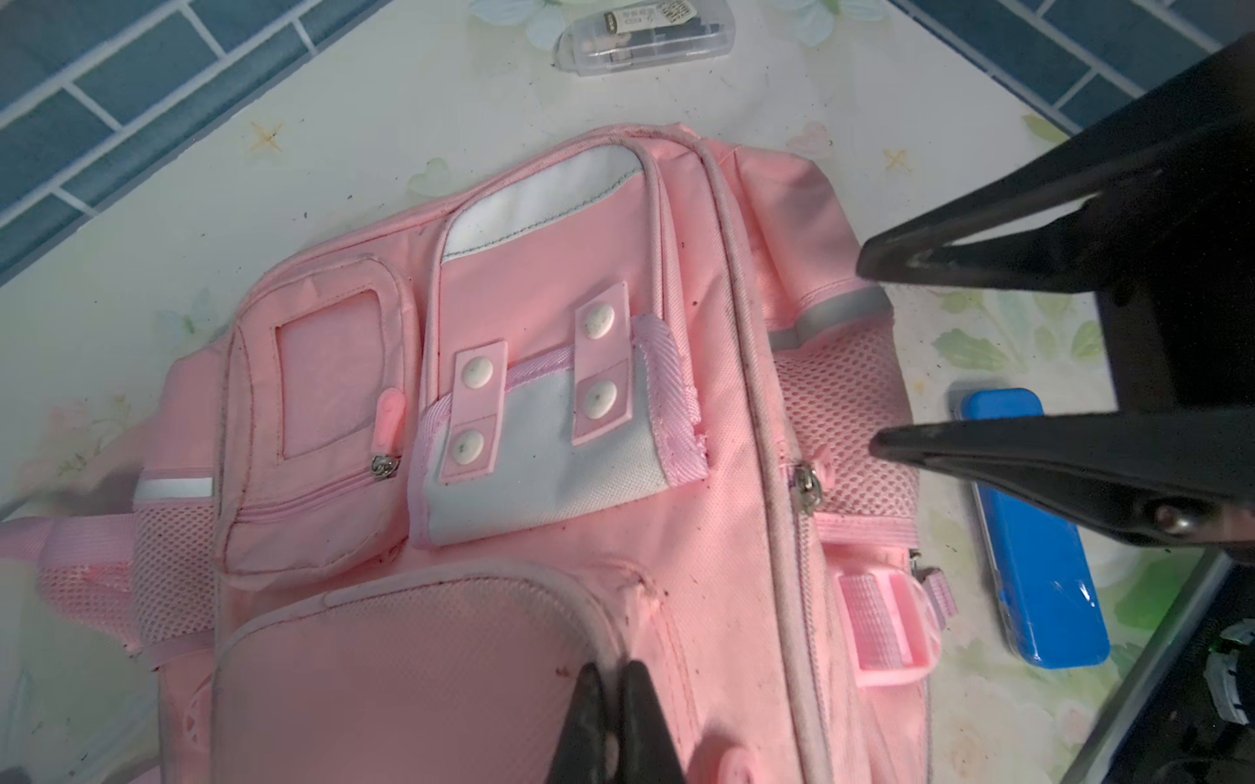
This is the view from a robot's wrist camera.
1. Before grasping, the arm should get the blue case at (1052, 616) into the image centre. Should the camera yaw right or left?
right
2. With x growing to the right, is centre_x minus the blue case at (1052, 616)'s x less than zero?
yes
